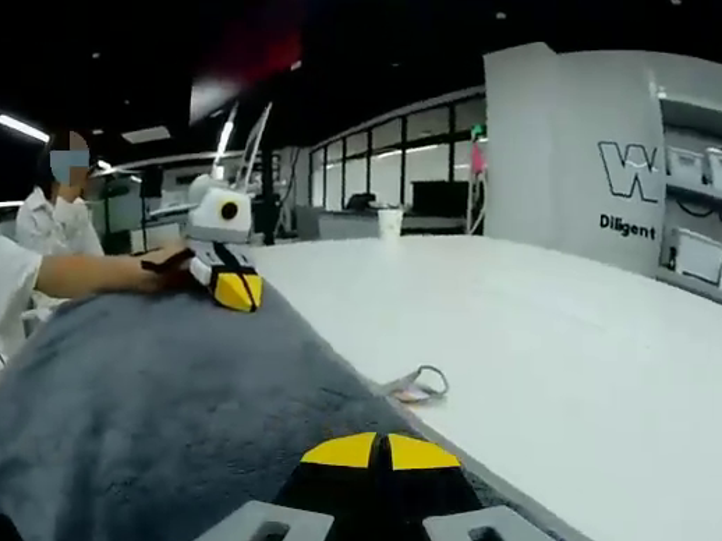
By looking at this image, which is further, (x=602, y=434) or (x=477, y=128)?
(x=477, y=128)

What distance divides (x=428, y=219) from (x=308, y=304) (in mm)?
2340

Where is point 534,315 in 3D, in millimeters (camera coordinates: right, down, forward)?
(187, 45, 275)

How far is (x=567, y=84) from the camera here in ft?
5.69

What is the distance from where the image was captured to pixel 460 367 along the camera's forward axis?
18.5 centimetres

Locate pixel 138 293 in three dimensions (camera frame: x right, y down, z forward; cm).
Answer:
(-30.4, 2.2, 31.8)

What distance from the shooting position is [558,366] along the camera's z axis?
0.18 meters

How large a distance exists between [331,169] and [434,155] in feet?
9.39

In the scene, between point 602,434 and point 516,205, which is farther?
point 516,205

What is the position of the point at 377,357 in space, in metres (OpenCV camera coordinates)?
(0.011, 0.061, 0.201)

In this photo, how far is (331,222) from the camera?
2908 millimetres

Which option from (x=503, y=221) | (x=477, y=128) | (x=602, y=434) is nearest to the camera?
(x=602, y=434)

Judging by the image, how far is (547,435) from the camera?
111 millimetres

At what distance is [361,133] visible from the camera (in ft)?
17.71

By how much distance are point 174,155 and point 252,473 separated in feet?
23.25

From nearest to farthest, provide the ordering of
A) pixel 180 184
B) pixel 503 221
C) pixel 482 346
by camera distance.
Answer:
1. pixel 482 346
2. pixel 503 221
3. pixel 180 184

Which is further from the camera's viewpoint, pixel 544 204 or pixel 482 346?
pixel 544 204

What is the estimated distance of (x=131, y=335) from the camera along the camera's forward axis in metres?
0.20

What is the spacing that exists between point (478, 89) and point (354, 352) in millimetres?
4093

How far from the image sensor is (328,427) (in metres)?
0.12

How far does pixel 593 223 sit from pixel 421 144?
2963 mm

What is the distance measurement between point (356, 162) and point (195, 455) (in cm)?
598.1

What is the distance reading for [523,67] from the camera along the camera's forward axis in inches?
77.96
